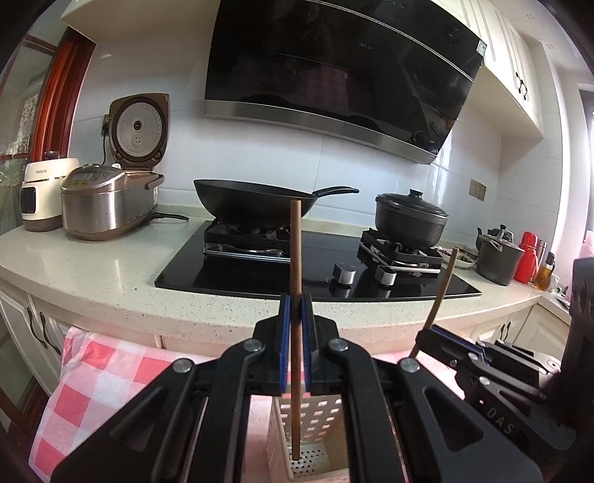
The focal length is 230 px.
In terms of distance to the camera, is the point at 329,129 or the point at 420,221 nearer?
the point at 420,221

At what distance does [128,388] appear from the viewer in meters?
0.211

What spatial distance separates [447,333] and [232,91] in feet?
2.492

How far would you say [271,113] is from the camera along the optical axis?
0.653m

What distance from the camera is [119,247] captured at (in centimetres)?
42.5

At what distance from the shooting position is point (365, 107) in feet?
2.106

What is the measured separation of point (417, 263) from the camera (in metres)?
0.592

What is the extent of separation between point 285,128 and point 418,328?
0.749 meters

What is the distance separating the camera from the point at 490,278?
24.67 inches

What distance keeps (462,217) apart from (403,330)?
3.462 feet

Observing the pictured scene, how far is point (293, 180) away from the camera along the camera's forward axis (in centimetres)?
82.8

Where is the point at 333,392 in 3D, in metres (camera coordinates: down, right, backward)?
(0.051, 0.013, -0.067)

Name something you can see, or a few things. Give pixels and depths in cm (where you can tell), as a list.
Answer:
- wok (256, 200): 43.3 cm
- slanted black range hood (334, 74): 55.6 cm
- black glass gas hob (259, 268)
- lidded black pot (410, 219): 55.2 cm
- rice cooker (108, 200): 40.5 cm
- pale speckled bench (111, 268): 33.7 cm

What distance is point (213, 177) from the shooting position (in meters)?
0.774

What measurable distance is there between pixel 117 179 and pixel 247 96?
45.0cm

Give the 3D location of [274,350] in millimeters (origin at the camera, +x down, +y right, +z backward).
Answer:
(39, -8, -79)

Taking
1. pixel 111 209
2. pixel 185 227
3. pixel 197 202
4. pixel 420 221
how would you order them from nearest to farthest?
pixel 111 209 < pixel 420 221 < pixel 185 227 < pixel 197 202

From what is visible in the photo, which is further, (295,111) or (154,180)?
(295,111)
